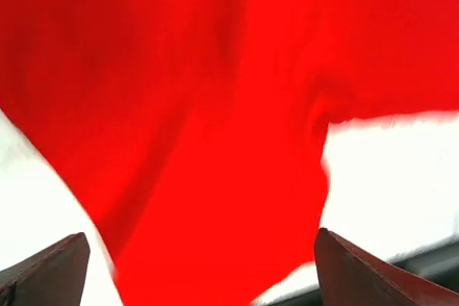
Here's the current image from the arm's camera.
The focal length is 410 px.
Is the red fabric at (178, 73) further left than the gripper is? Yes
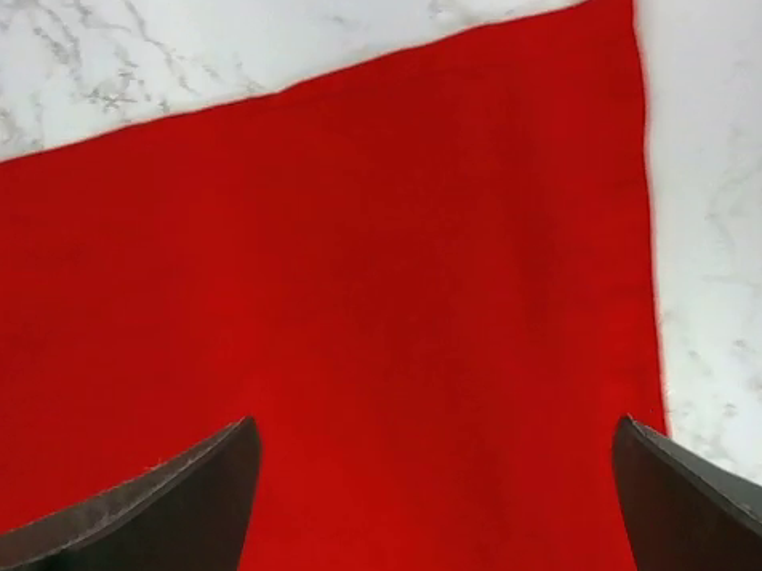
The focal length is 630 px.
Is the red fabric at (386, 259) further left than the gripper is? Yes
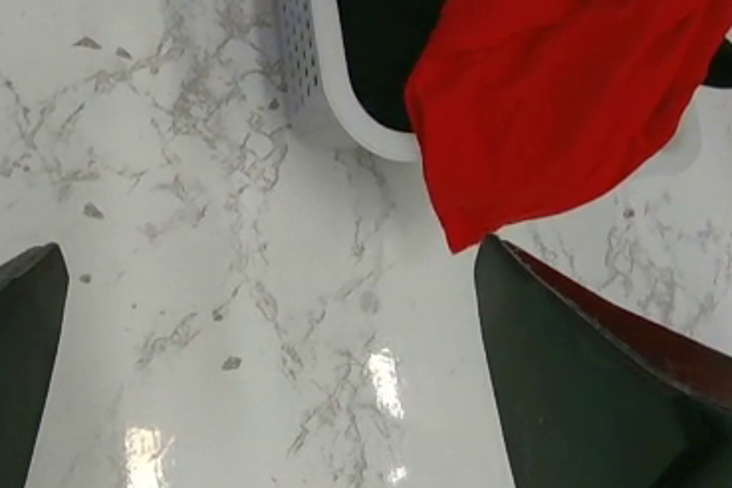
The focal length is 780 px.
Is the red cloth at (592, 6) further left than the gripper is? No
